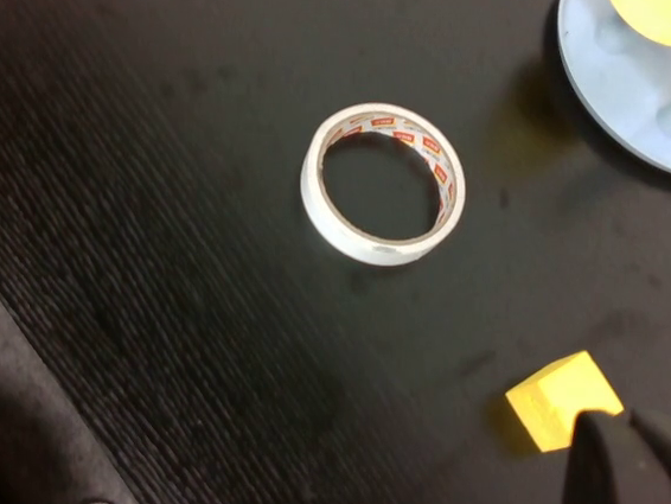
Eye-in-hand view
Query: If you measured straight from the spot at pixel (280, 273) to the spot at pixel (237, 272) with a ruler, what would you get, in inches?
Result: Just about 0.9 inches.
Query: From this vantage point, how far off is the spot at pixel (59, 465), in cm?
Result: Estimated at 30.8 centimeters.
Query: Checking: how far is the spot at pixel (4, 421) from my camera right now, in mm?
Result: Roughly 307 millimeters from the viewpoint.
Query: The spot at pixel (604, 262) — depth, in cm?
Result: The camera is 41.6 centimeters from the spot at pixel (604, 262).
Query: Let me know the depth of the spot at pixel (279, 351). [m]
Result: 0.348 meters, roughly.
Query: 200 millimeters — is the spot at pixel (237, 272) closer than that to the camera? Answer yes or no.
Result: No
